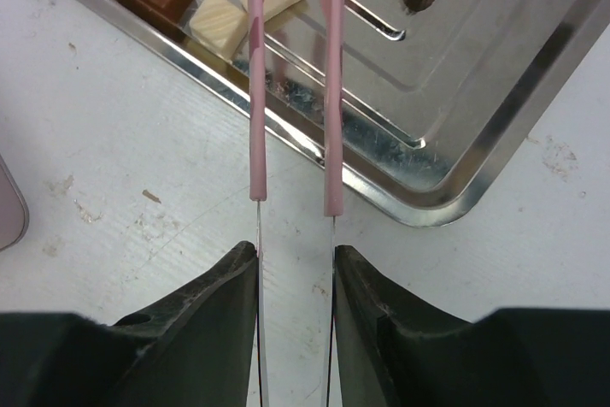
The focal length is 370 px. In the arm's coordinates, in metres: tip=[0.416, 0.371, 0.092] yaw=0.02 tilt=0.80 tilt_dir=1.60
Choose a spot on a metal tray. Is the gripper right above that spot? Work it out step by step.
Metal tray: pixel (460, 67)
Going straight down, the gripper lands at: (297, 225)
Offset right in the image ≈ 0.095 m
Offset up in the image ≈ 0.093 m
Image right, in the arm's axes = (cos(yaw), sin(yaw)) = (cos(0.02), sin(0.02)) = (1.000, 0.020)
Image up, in the arm's axes = (-sin(yaw), cos(yaw)) = (-0.020, 1.000)
Move = offset right × image right + offset up × image up = 0.095 × (1.000, 0.020) + 0.093 × (-0.020, 1.000) = (0.093, 0.095) m
New position = tip + move = (0.416, 0.371) + (0.093, 0.095) = (0.509, 0.466) m
Length of the move = √(0.093² + 0.095²) = 0.133 m
Lined up (within 0.02 m)? 0.133 ≥ 0.02, so no
